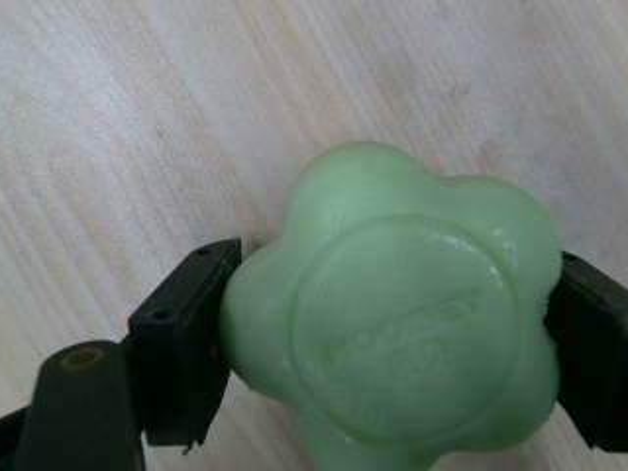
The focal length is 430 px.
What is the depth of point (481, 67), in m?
0.10
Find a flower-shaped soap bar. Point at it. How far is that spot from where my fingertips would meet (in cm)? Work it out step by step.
Where the fingertips would meet: pixel (370, 260), depth ~ 11.2 cm
Flower-shaped soap bar: pixel (385, 332), depth ~ 6.4 cm
Forward = object depth - fingertip depth = 6.4 - 11.2 = -4.8 cm
Right of the fingertips ~ -0.2 cm
Down from the fingertips ~ 0.8 cm
Straight-line distance = sqrt(forward**2 + right**2 + down**2) = sqrt((-4.8)**2 + (-0.2)**2 + 0.8**2) = 4.9 cm
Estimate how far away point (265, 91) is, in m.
0.10
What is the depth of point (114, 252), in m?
0.11
